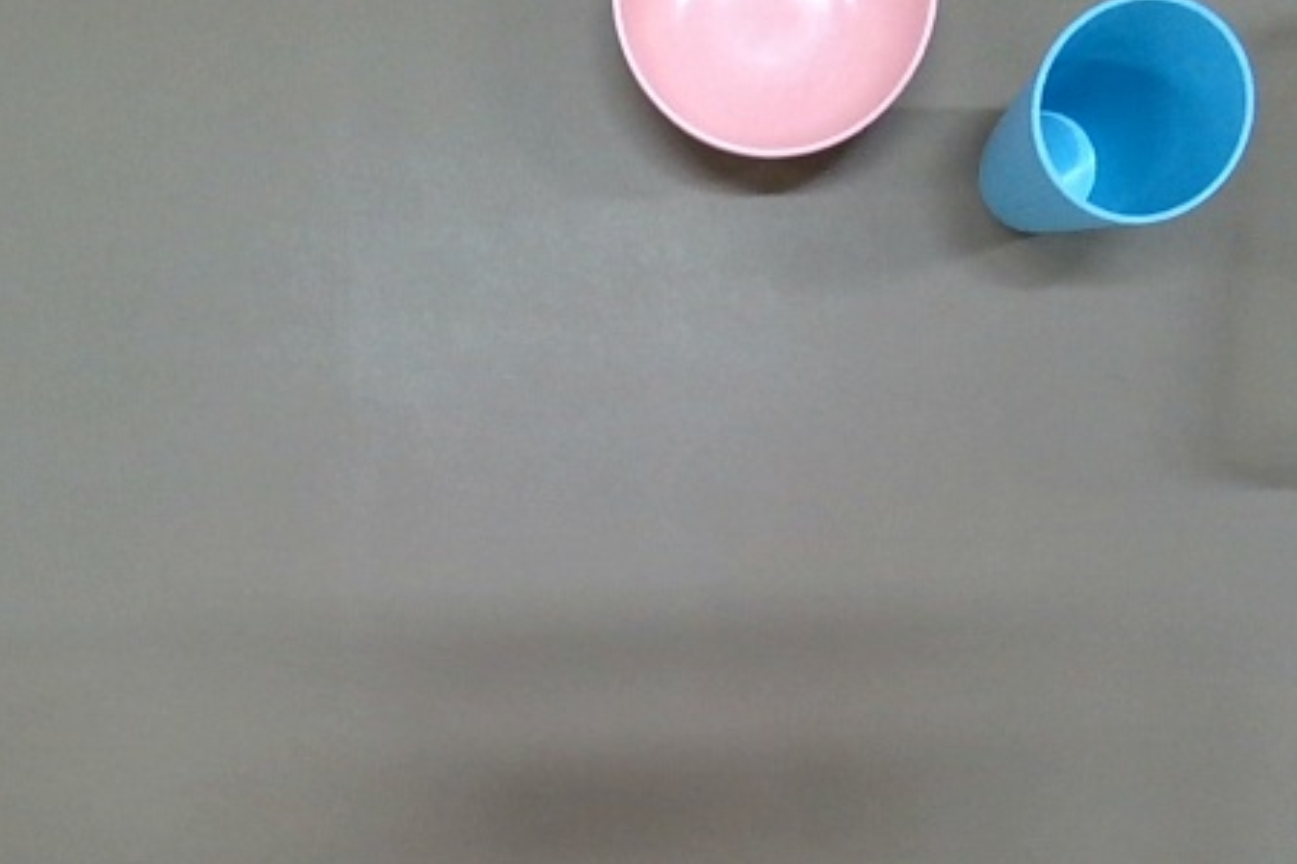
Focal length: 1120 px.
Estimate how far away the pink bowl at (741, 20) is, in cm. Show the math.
Actual size: about 13.3 cm
Opposite edges: (616, 20), (931, 20)
Apparent size = 931 - 616 = 315 px
Distance from the camera = focal length * actual size / apparent size = 1120 * 13.3 / 315 = 47.3 cm
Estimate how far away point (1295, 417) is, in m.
0.532
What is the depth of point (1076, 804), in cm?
55.8
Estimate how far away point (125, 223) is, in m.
0.529
